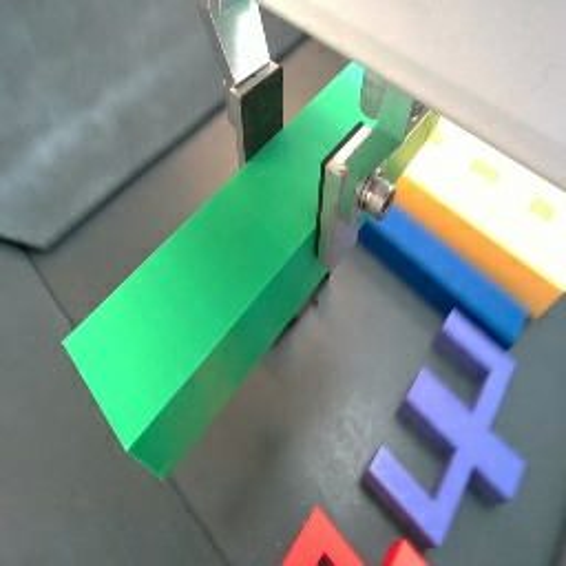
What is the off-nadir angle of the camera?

32 deg

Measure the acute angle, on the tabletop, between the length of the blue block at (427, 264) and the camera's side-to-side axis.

41 deg

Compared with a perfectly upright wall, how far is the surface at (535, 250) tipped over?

90 deg

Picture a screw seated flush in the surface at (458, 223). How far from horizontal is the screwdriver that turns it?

2 deg

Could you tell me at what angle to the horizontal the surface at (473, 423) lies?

0 deg

